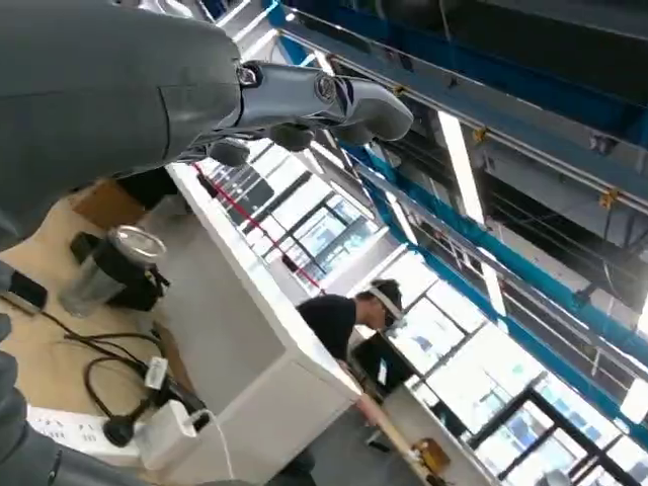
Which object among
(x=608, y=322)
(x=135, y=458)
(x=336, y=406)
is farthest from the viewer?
(x=608, y=322)

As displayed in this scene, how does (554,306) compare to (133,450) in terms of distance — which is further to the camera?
(554,306)

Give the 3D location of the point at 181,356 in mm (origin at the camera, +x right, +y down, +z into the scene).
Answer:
(-301, 240, 907)

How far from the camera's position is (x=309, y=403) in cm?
62.4

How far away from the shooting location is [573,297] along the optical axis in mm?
3833

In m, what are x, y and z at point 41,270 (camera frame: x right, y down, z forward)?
(-0.454, 0.045, 0.674)

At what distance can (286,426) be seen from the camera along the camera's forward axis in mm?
627

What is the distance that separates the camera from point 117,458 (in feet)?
1.545

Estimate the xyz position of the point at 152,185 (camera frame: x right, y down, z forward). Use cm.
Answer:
(-42.9, -14.3, 107.3)

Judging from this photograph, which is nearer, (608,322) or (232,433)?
(232,433)

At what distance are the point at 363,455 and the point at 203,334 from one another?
7.057ft

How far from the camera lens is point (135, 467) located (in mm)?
495

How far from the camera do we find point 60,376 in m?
0.537

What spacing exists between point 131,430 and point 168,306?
0.517 m

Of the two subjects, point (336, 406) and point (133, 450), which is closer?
point (133, 450)

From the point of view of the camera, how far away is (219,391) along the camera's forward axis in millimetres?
837

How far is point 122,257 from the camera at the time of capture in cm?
65.9

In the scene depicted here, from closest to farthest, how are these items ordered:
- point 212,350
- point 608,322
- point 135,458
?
1. point 135,458
2. point 212,350
3. point 608,322

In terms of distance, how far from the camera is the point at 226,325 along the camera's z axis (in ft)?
2.945

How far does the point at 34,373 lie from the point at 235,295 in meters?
0.451

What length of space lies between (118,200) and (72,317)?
1.515 ft

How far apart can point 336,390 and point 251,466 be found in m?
0.170

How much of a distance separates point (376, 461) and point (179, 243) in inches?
85.12
